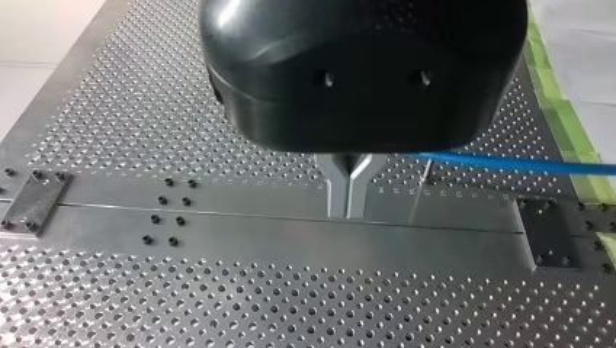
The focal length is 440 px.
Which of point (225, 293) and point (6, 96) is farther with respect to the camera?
point (6, 96)

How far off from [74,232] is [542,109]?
681 mm

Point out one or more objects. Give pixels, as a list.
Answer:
- cable (507,164)

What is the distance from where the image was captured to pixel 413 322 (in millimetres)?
460

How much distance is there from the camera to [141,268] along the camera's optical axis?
19.51 inches

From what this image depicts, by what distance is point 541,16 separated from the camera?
0.88 metres

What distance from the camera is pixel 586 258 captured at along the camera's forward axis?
51.3 centimetres

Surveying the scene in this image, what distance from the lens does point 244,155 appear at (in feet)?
2.01

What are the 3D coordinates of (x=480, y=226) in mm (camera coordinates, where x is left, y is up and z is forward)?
(-204, -48, 541)

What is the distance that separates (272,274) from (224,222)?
0.311 ft

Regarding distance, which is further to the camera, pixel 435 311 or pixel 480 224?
pixel 480 224

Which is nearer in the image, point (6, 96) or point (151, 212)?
point (151, 212)

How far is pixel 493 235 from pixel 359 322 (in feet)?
0.66

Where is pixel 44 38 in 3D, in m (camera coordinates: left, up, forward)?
(0.485, 0.270, 0.798)

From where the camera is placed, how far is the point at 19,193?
21.81 inches

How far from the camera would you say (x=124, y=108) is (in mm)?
673

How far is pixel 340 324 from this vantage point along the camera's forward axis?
463 mm

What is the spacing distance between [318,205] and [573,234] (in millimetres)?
309
